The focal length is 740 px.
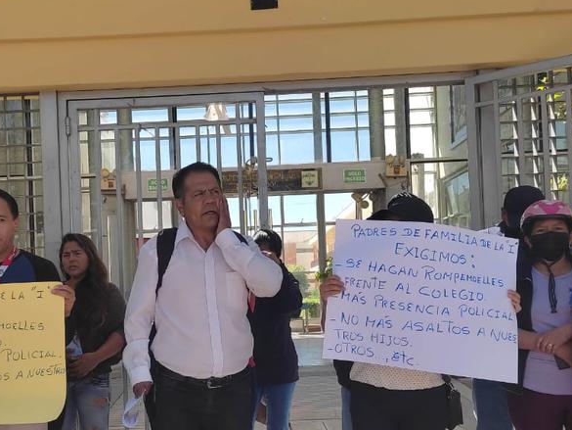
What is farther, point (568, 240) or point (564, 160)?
point (564, 160)

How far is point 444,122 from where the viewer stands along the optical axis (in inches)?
612

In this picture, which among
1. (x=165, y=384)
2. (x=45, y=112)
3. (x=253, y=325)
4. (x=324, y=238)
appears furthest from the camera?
(x=324, y=238)

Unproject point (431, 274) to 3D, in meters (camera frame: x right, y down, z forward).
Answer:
(0.59, 0.24, 3.07)

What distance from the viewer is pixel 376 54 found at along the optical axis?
15.2 ft

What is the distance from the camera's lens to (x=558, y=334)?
126 inches

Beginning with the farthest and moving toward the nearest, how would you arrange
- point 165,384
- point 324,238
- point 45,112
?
point 324,238 > point 45,112 > point 165,384

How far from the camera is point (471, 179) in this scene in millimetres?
4861

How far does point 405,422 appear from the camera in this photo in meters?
3.02

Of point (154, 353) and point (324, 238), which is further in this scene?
point (324, 238)

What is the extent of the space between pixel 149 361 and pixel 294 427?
4.04m

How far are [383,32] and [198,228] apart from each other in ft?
7.41

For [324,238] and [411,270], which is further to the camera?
[324,238]

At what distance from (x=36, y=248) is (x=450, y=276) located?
2923 millimetres

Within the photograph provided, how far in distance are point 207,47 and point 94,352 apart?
78.0 inches

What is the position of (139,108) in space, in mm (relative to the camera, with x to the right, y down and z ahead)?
(-945, -688, 4707)

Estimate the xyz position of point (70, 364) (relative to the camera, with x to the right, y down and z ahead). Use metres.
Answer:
(-1.13, 0.79, 3.81)

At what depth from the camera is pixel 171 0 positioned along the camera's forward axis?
4.56 meters

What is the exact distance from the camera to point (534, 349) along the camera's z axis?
322cm

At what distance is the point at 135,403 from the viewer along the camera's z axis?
2869 millimetres

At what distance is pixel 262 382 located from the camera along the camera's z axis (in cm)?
437

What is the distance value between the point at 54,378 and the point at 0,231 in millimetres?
636

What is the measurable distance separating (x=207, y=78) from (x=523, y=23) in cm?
197
